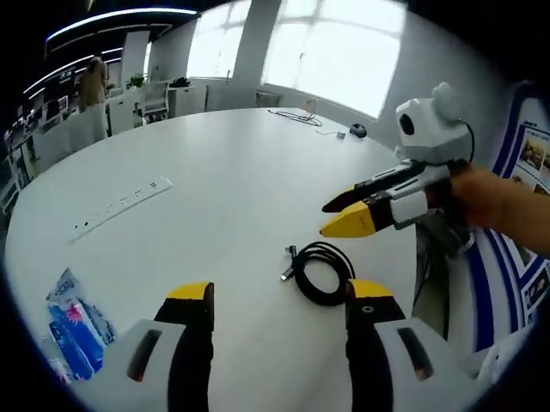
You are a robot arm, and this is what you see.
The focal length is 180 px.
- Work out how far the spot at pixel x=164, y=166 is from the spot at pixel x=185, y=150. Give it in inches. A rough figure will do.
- 4 in
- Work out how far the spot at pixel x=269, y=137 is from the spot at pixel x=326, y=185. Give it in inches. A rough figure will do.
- 14 in
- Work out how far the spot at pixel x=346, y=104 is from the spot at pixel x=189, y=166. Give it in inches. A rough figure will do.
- 81 in
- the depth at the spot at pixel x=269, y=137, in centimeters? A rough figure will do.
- 73 cm
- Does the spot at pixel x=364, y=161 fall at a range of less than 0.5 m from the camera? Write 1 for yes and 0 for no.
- 0
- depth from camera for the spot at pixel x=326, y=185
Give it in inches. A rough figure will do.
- 20 in
